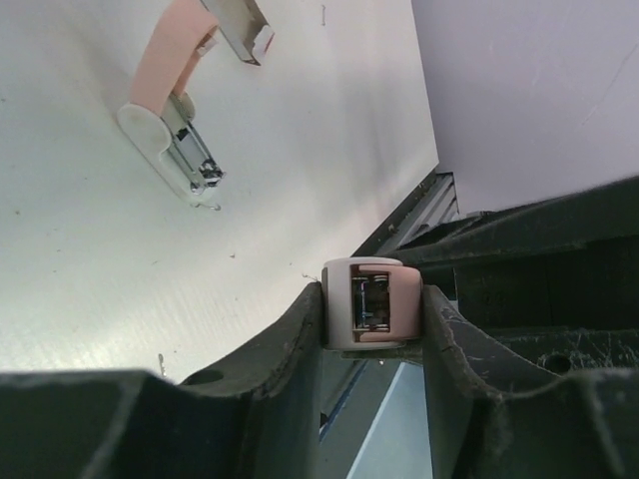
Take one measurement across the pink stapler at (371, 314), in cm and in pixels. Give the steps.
Actual size ≈ 2.7 cm
Endpoints: (371, 257), (371, 348)
Size in the image = 348 − 257 = 91 px
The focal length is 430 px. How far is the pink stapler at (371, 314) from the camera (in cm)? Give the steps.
Depth = focal length × actual size ÷ size in the image = 430 × 2.7 ÷ 91 = 12.8 cm
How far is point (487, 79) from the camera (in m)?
0.704
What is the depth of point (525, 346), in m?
0.161
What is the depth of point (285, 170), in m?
0.328
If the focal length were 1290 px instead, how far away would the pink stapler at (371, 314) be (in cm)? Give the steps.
Depth = focal length × actual size ÷ size in the image = 1290 × 2.7 ÷ 91 = 38.3 cm
